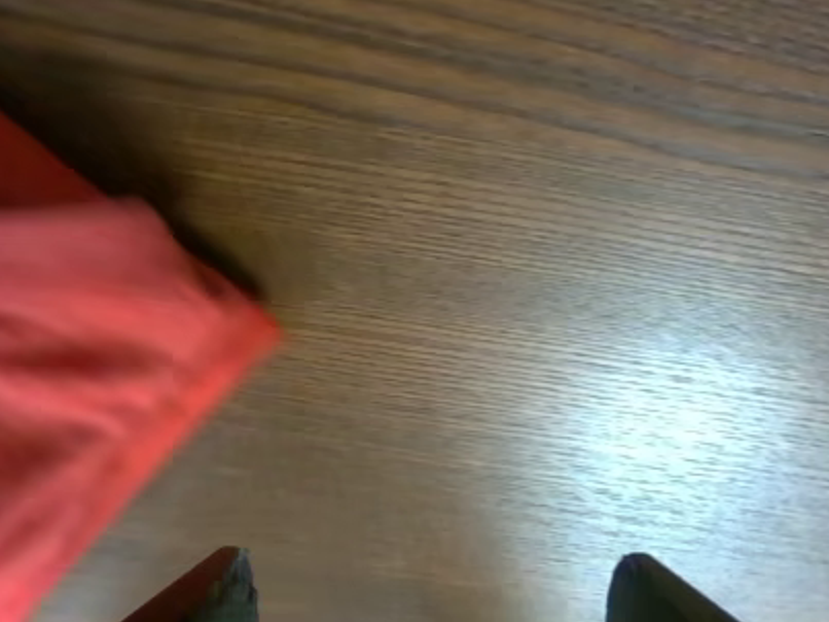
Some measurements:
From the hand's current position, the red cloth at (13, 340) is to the left.
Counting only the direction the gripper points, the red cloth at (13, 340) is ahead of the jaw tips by 0.109 meters.
